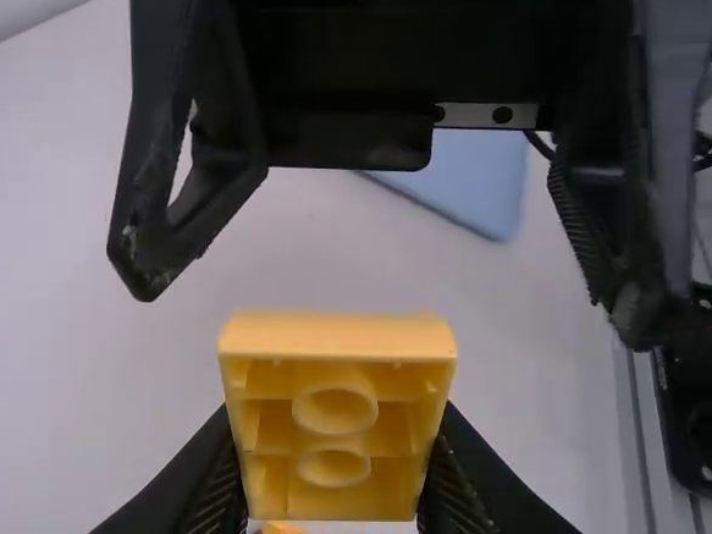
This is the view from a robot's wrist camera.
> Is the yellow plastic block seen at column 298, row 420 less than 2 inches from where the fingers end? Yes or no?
yes
